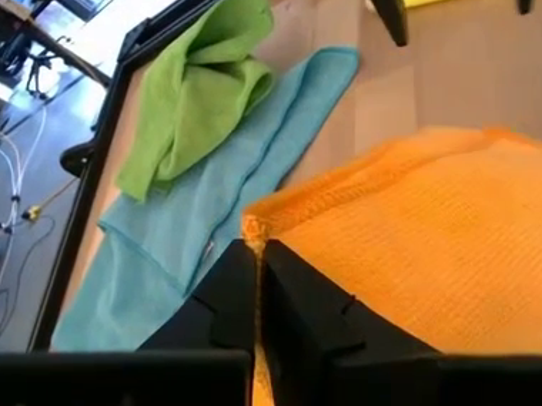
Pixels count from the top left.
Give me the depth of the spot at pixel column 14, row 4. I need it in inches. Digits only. 79.1
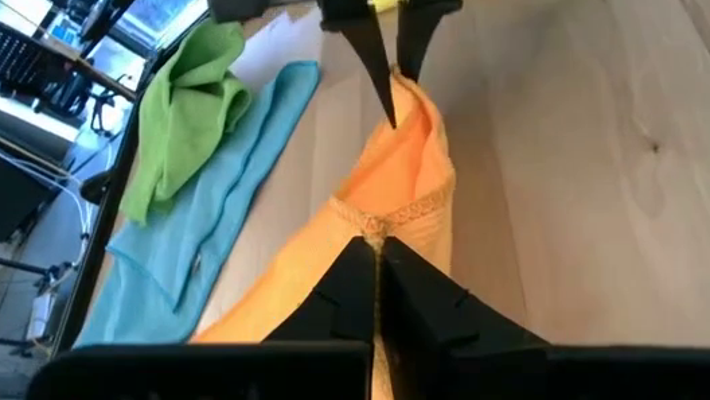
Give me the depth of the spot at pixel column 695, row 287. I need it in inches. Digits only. 6.5
